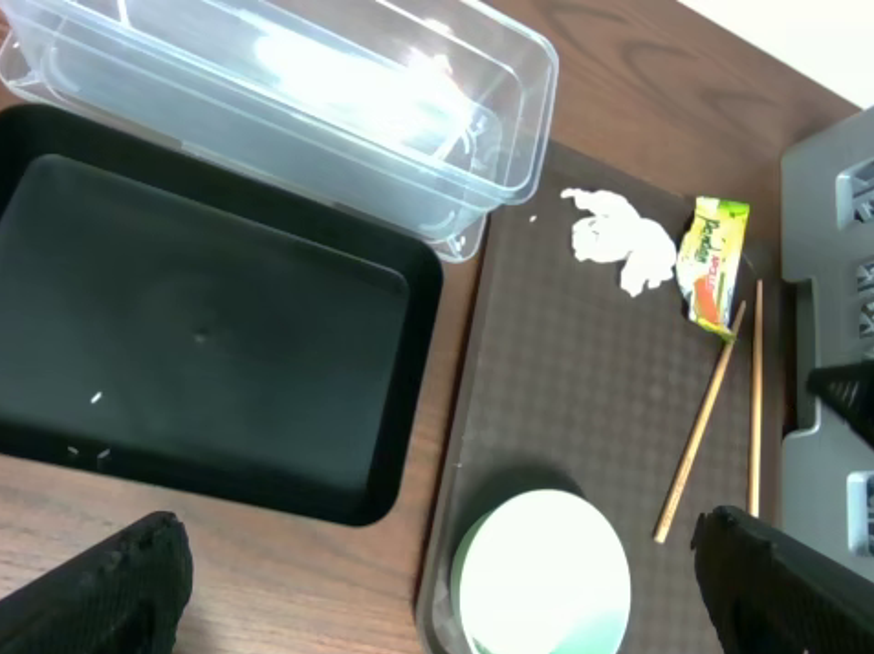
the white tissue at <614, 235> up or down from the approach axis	Down
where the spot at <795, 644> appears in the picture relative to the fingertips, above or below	Below
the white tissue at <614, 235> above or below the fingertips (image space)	Above
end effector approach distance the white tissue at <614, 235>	0.409 m
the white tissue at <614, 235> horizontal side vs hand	Right
